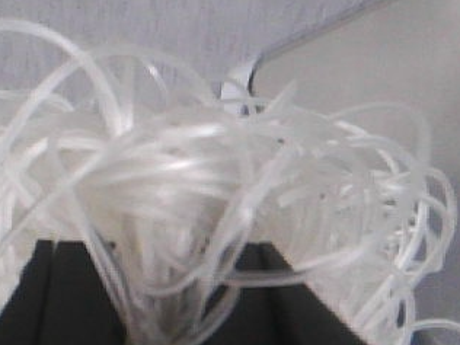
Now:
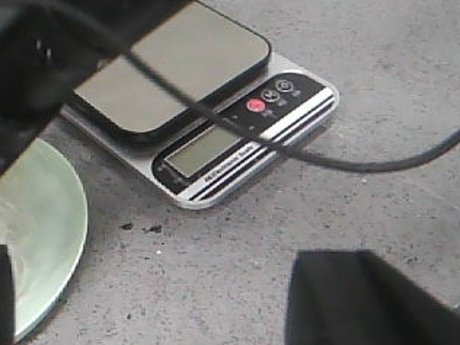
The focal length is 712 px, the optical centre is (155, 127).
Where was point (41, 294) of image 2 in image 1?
out of view
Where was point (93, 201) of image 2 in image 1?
out of view
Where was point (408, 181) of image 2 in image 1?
out of view
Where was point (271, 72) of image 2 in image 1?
out of view
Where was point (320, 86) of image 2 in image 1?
out of view
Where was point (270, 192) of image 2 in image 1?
out of view
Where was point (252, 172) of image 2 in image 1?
out of view
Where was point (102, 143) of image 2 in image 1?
hidden
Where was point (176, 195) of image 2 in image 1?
out of view
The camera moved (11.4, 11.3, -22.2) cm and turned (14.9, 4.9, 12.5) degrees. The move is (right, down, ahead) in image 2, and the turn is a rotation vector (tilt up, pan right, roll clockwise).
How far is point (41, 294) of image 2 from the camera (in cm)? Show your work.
Same point in image 1: out of view, so can't triangulate
Estimated depth: about 38.3 cm
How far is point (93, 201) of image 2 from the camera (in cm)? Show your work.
Same point in image 1: out of view, so can't triangulate
Estimated depth: about 44.5 cm
